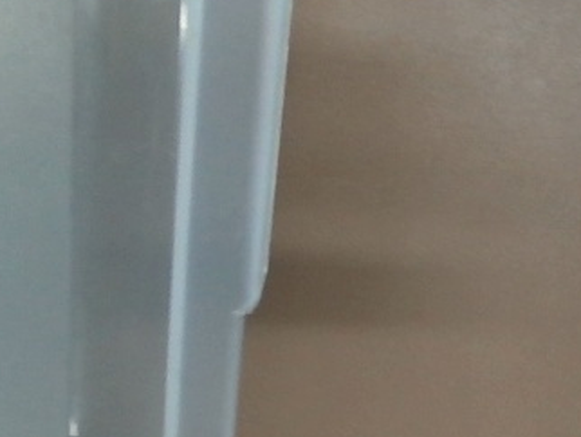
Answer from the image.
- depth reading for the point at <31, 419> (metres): 0.290
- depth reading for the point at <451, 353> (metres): 0.322
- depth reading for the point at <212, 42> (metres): 0.168
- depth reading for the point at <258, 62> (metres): 0.167
